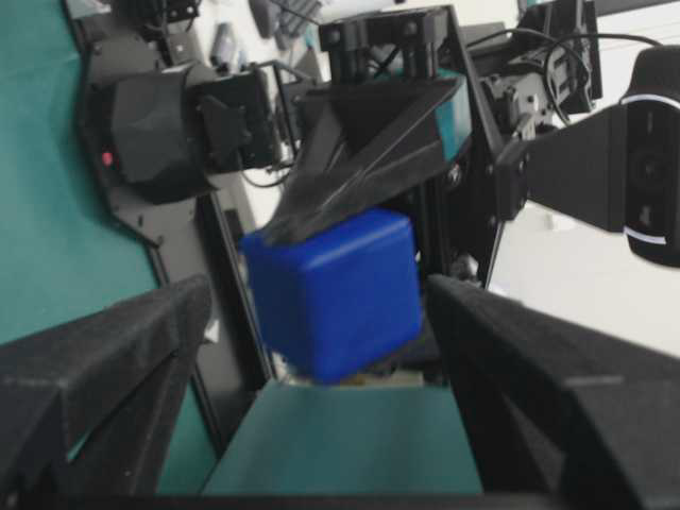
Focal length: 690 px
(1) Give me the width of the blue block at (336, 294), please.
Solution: A grasp on the blue block at (336, 294) requires a jaw opening of about 5.0 centimetres.
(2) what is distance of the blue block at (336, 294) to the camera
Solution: The depth of the blue block at (336, 294) is 19.6 centimetres.
